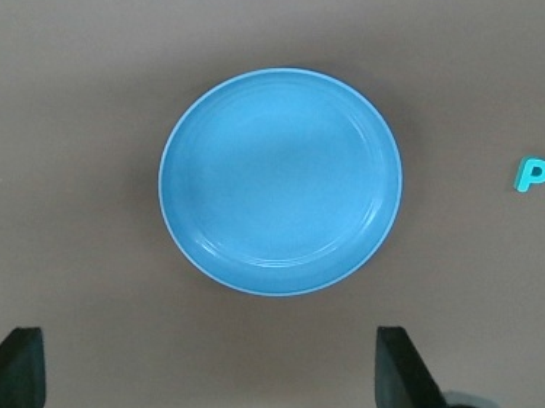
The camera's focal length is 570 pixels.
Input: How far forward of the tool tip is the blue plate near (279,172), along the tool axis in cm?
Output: around 31.4 cm
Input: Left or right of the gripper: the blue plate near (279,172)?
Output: right
